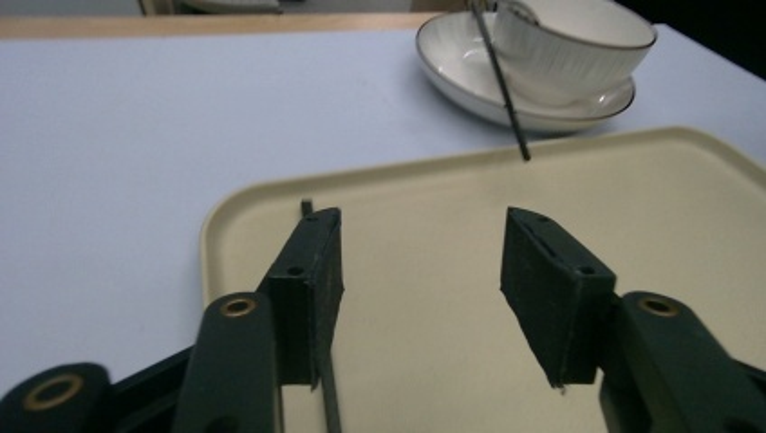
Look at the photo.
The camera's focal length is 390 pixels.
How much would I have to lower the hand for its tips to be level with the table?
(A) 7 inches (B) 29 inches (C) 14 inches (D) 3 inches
(D)
